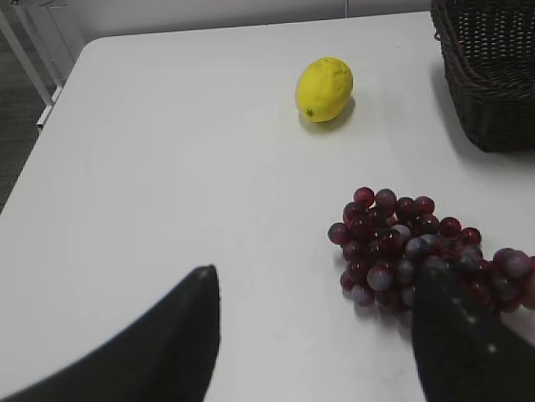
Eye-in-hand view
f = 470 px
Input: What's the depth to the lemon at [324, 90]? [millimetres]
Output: Roughly 482 mm
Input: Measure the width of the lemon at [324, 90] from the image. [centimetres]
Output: Roughly 6.0 cm
